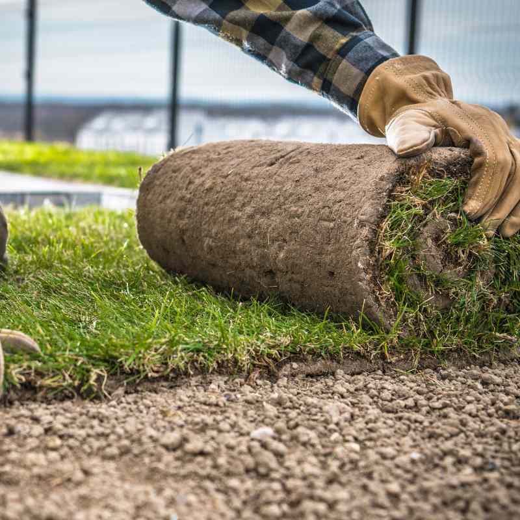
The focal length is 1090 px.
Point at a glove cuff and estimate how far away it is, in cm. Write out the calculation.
Position in the image: (400, 90)
Endpoints: (357, 114), (439, 67)
Size in the image = sqrt((439 - 357)**2 + (114 - 67)**2) = 95 px
Actual size ~ 11.5 cm
Distance = focal length * actual size / size in the image = 1090 * 11.5 / 95 = 131.9 cm
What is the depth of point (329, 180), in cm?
131.3
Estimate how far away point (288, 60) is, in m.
1.40
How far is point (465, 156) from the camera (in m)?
1.29
